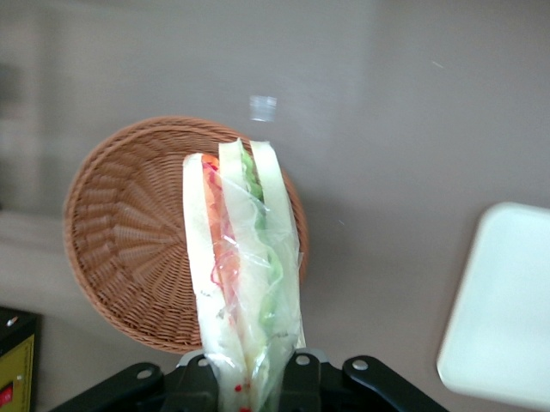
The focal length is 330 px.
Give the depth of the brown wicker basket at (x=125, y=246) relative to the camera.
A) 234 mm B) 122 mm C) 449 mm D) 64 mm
C)
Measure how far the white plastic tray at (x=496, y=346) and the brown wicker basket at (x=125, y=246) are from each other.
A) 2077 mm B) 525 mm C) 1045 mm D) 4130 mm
B)
